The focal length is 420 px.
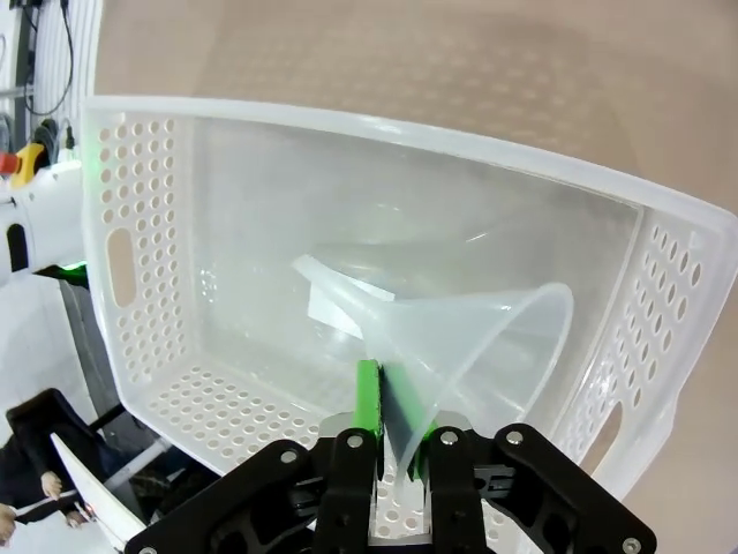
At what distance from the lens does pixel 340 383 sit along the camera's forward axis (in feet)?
0.86

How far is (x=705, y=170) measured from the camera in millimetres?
134

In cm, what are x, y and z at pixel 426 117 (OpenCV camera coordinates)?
(2.5, -7.6, 18.1)

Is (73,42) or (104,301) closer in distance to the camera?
(104,301)

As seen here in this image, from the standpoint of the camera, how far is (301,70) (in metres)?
0.20

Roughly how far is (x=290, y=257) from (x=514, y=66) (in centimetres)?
16.0

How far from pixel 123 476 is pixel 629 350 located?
1.60 m

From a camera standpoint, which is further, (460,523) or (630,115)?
(630,115)

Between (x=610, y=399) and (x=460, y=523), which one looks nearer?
(x=460, y=523)

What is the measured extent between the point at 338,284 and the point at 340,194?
48 millimetres

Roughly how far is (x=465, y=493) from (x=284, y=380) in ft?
0.71

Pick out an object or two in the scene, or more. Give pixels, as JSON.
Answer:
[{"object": "clear funnel", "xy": [484, 336]}]

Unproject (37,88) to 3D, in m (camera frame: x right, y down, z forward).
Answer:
(-0.635, -0.371, 0.545)

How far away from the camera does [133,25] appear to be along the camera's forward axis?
0.23 metres

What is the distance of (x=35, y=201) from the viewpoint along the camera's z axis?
1.230 feet

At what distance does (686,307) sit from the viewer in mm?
99

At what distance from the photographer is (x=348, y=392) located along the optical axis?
261 mm

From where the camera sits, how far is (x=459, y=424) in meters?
0.12
